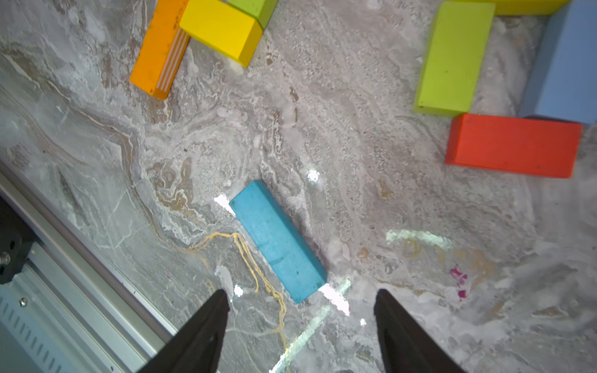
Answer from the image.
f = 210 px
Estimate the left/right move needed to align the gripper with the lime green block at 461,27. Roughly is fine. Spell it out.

right by ten centimetres

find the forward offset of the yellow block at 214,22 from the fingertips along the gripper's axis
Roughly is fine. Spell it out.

thirteen centimetres

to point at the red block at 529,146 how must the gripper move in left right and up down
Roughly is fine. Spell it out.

right by thirteen centimetres; up by five centimetres

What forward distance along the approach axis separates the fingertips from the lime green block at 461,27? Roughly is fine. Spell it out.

nine centimetres

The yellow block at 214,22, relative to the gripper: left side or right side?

left

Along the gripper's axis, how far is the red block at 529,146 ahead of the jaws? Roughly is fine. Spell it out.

six centimetres

